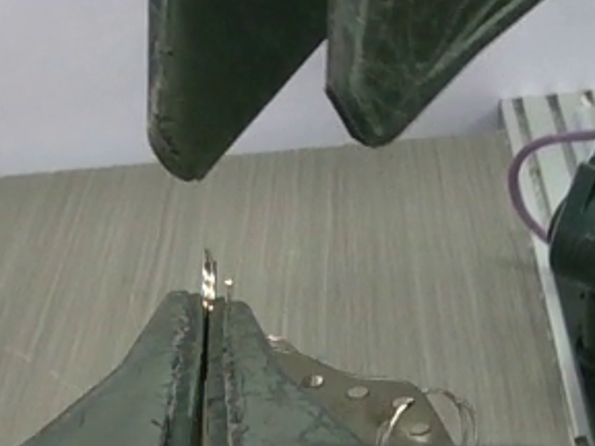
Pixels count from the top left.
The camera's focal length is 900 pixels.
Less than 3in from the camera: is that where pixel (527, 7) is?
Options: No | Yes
No
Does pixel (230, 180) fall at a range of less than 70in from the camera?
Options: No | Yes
Yes
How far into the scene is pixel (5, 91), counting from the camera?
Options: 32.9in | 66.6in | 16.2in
32.9in
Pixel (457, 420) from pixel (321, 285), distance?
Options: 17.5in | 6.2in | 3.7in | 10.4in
6.2in
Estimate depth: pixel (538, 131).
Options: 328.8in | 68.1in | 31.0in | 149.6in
31.0in
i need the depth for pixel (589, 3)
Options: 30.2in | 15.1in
30.2in
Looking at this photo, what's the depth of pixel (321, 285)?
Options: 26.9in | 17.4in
26.9in
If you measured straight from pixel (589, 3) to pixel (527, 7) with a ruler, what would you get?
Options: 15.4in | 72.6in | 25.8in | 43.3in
25.8in
